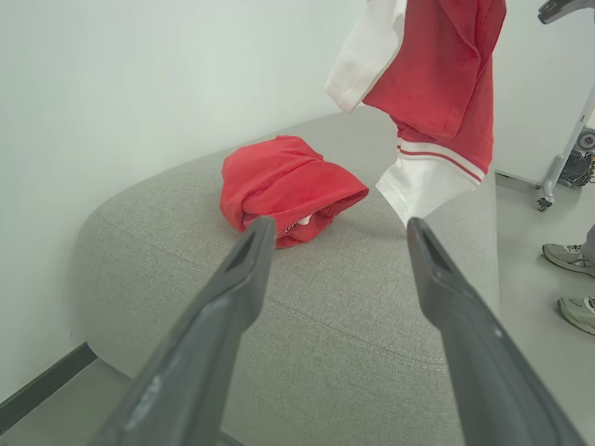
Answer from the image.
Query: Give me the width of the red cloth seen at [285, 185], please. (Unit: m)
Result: The red cloth seen at [285, 185]: about 0.124 m.
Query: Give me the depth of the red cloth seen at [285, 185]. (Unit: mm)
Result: 333 mm or so.
